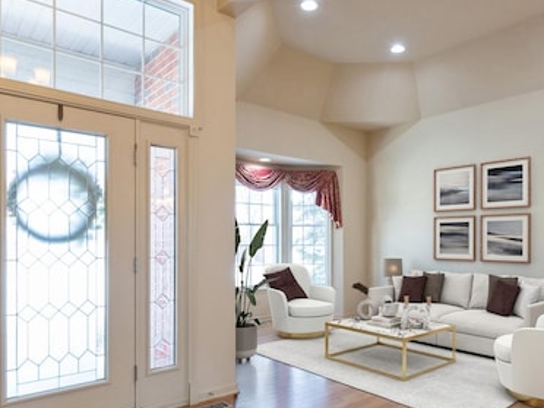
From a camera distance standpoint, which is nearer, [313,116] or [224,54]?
[224,54]

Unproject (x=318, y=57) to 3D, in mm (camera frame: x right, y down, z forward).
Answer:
(655, -2000, 6088)

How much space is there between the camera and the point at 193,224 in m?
3.52

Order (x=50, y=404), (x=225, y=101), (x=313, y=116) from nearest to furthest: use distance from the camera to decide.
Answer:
(x=50, y=404)
(x=225, y=101)
(x=313, y=116)

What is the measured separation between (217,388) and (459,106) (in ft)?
16.6

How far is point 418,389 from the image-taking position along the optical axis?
3.61 m

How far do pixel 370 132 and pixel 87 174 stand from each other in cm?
534

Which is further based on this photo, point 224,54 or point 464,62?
point 464,62

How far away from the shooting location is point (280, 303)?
228 inches

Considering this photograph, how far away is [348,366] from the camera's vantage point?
436cm

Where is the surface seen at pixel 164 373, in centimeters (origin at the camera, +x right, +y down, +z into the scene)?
(-83, 132, 332)

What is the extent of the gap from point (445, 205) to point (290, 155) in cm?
243

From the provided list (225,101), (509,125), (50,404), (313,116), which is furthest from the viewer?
(313,116)

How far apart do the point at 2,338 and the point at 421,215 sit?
18.3 feet

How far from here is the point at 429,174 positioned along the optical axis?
6526mm

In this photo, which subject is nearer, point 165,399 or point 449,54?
point 165,399

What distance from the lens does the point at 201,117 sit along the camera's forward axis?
11.9 feet

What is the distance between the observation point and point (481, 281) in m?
5.42

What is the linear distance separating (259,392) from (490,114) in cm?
476

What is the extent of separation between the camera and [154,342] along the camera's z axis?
131 inches

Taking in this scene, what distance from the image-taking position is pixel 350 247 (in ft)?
23.6

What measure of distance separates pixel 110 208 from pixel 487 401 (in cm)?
331

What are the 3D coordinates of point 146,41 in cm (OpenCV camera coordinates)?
(-97, -126, 359)
